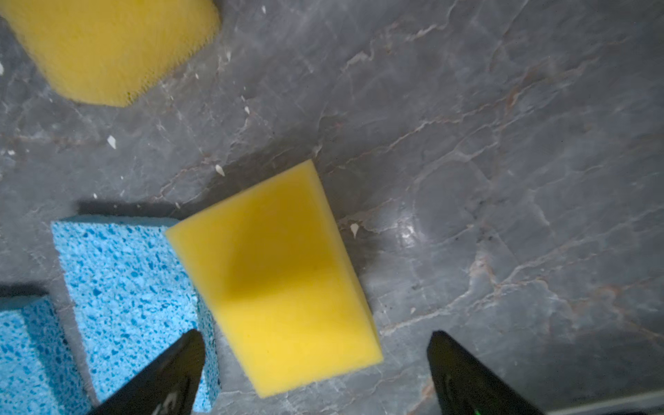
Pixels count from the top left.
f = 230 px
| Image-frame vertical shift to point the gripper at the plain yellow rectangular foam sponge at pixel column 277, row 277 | up |
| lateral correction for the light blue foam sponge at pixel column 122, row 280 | left |
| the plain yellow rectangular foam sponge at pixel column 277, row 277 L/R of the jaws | left |
